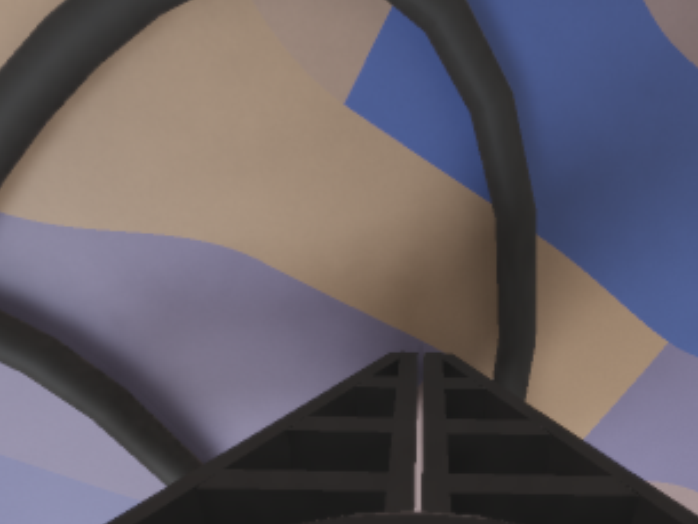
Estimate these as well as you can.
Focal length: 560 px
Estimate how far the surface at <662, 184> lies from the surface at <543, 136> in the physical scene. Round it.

2 centimeters

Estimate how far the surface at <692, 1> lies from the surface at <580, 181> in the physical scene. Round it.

3 centimeters

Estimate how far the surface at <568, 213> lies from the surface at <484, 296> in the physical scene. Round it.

2 centimeters

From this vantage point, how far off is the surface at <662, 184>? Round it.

9 centimeters

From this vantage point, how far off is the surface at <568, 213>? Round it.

9 centimeters

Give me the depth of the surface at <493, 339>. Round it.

10 centimeters

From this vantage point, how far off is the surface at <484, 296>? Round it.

9 centimeters

